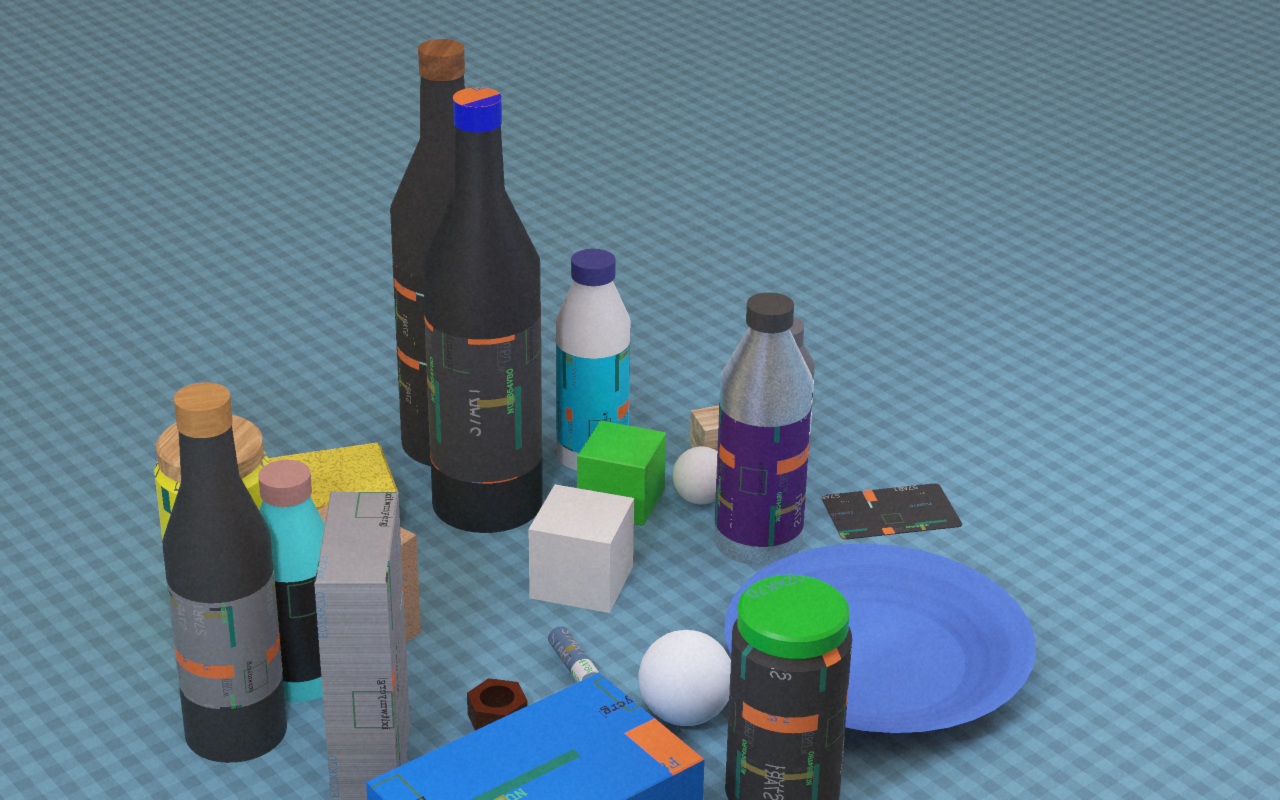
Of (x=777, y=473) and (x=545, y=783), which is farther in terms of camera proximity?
(x=777, y=473)

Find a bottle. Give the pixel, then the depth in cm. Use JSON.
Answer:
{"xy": [590, 354], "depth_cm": 151.3}

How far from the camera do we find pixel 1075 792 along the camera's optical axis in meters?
1.282

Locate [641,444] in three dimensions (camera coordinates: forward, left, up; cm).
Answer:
(150.6, -0.1, -3.0)

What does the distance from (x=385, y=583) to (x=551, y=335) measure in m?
0.586

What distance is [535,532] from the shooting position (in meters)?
1.407

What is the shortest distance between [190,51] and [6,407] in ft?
2.225

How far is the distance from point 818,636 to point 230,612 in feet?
1.077

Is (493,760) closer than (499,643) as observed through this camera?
Yes

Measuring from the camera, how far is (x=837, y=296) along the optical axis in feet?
5.874

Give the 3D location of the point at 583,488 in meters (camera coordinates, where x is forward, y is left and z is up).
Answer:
(1.506, 0.038, -0.060)

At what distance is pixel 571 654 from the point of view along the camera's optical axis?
136.4 cm

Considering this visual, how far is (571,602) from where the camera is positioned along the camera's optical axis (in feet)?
4.682

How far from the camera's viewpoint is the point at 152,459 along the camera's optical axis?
1.569 metres

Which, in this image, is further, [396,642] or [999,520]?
[999,520]

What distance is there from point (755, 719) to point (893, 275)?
2.249 feet

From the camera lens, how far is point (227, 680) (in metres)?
1.262

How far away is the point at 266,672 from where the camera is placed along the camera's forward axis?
1.275 m
